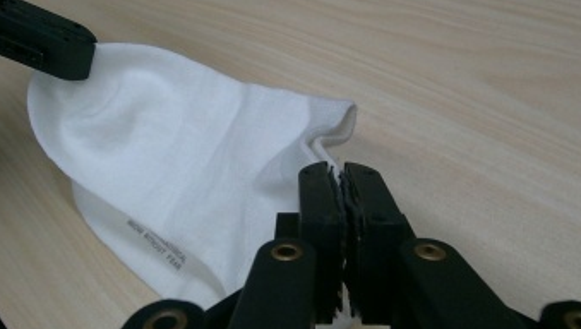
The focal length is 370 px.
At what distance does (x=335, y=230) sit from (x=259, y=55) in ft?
0.60

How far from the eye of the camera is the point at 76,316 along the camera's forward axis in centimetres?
18.2

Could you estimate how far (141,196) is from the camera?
0.583 ft

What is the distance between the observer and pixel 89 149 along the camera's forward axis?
18.9 centimetres

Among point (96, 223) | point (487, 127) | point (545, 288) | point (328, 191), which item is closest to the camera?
point (328, 191)

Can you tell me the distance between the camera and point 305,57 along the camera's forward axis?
0.746 ft

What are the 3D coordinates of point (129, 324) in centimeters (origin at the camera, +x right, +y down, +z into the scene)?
(-2.4, 2.4, 5.7)

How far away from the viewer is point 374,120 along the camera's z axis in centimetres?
19.4

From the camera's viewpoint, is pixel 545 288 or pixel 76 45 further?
pixel 76 45

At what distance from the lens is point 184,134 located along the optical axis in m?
0.18

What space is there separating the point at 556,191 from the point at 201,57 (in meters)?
0.21

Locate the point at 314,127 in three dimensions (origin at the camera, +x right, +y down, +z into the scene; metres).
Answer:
(0.009, -0.014, 0.144)

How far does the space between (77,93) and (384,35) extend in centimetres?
17.2

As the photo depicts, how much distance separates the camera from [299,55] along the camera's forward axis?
0.754 feet

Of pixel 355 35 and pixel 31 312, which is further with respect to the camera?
pixel 355 35

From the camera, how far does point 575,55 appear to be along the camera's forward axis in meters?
0.18

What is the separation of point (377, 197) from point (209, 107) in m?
0.12

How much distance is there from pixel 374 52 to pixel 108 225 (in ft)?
0.58

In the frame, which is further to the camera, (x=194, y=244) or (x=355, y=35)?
(x=355, y=35)

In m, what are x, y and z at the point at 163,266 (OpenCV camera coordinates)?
(-0.060, 0.049, 0.179)

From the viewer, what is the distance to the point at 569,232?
0.481 ft

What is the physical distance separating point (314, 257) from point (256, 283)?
1.3 centimetres

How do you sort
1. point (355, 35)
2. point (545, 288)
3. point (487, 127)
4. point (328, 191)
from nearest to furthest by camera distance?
point (328, 191), point (545, 288), point (487, 127), point (355, 35)
